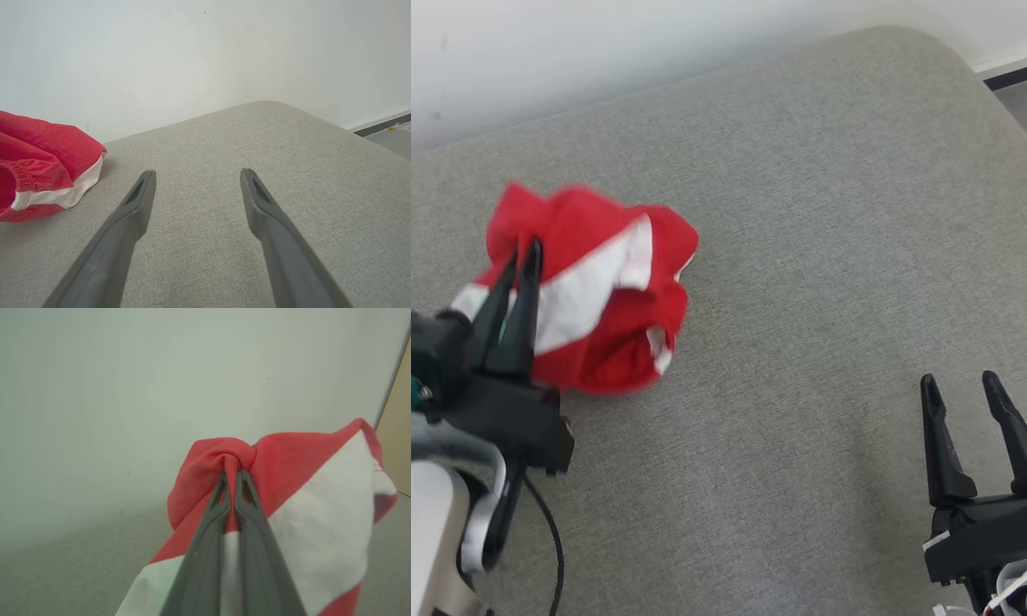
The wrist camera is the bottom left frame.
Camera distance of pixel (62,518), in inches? 17.4 in.
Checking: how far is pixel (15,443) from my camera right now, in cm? 36.4 cm.
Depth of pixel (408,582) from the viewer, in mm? 225 mm.
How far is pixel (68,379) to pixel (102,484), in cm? 20.8 cm.
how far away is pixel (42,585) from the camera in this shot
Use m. 0.226 m.
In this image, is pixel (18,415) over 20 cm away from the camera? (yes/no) Yes.
